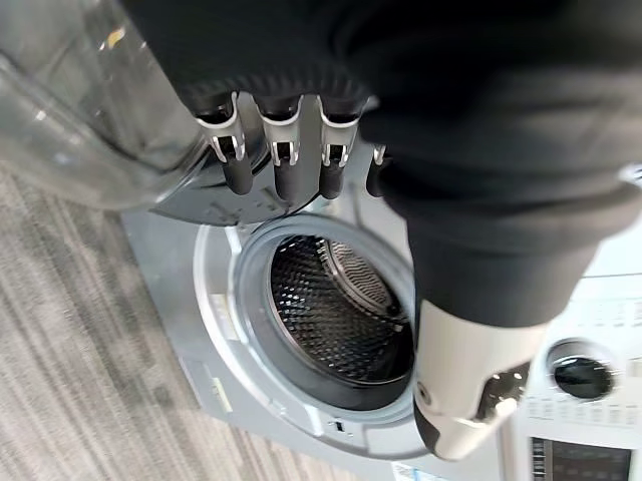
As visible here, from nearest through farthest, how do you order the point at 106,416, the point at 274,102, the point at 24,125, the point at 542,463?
the point at 274,102 < the point at 24,125 < the point at 542,463 < the point at 106,416

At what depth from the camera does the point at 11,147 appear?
10.71 inches

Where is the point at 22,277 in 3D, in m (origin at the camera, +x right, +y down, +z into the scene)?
(-0.482, 0.030, 0.492)

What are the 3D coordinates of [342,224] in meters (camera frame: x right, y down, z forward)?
(0.016, -0.039, 0.366)

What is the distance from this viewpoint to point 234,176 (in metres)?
0.163

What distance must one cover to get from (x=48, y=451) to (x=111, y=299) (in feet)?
0.853

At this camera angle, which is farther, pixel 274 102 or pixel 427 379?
pixel 274 102

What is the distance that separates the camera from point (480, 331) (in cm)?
6.5

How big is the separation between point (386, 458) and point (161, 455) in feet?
1.615

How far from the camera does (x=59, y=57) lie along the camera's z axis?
0.781ft

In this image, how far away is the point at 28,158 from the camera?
0.281m

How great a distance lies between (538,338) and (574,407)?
1.048 feet

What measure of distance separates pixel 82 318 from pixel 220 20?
2.177ft

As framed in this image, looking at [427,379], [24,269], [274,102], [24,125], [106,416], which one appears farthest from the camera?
[106,416]

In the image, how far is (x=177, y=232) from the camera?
1.703 ft

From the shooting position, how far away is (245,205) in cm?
36.5

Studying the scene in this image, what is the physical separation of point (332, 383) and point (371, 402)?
3.25 inches

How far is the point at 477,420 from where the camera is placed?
77mm

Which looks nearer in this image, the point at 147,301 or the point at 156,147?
the point at 156,147

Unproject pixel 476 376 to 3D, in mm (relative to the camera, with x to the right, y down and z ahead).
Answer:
(33, 27, 71)

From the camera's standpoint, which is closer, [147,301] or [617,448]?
[617,448]

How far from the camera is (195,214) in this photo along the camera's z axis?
41.1 centimetres

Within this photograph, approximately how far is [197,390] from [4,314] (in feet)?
1.196
